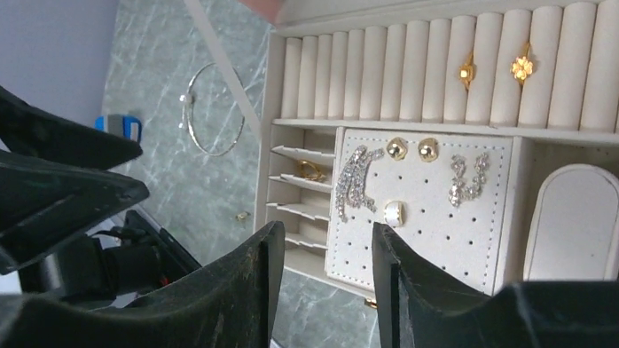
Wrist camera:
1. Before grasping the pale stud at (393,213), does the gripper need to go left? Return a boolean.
false
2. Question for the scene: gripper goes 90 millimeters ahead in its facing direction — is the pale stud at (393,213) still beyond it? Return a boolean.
false
